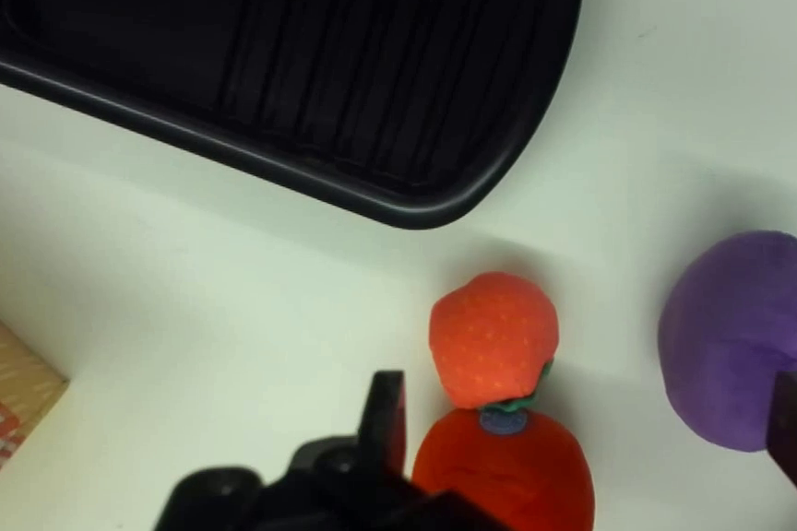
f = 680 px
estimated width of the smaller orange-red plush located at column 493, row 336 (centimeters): 5.5
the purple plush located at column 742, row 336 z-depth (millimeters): 221
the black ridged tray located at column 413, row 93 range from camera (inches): 11.3
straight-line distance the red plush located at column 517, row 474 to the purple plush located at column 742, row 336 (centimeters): 9.6
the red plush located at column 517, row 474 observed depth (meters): 0.259
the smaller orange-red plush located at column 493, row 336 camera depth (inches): 10.6
